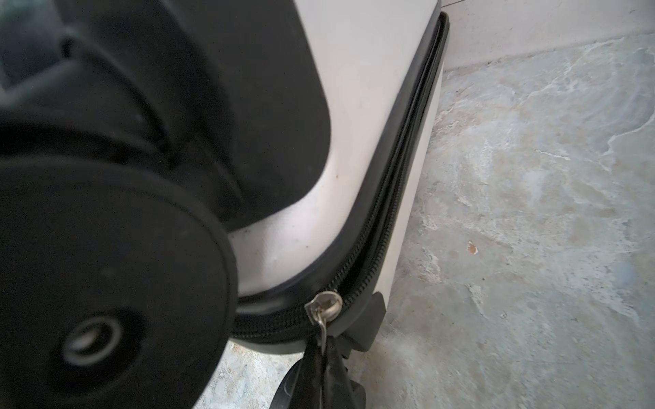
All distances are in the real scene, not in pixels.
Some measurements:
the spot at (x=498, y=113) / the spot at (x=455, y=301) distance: 23.8 centimeters
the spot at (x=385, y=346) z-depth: 18.7 centimeters
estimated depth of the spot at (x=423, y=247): 22.2 centimeters
